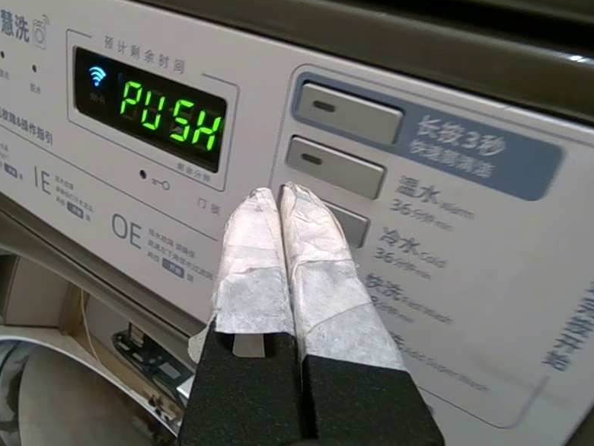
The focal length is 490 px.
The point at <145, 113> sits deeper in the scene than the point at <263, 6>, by 0.033 m.
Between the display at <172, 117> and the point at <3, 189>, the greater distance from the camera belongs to the point at <3, 189>.
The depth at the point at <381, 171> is 0.137 m.
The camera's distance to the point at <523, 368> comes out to 0.137 m.
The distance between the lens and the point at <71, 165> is 0.201 m.
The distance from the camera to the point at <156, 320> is 0.202 m.
